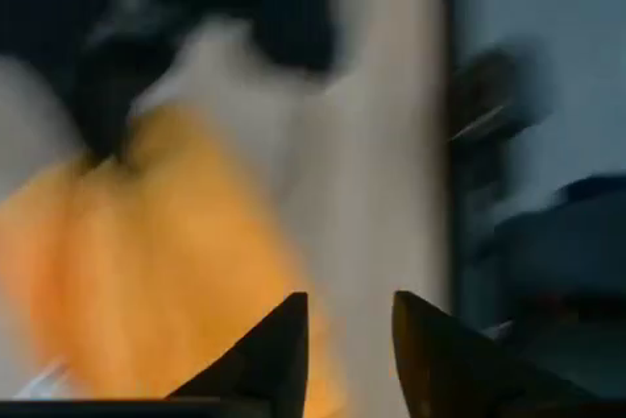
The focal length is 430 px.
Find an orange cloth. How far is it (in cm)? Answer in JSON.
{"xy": [139, 263], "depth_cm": 20.0}
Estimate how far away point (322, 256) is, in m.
0.222
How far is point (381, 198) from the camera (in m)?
0.240
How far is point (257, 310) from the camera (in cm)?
20.7
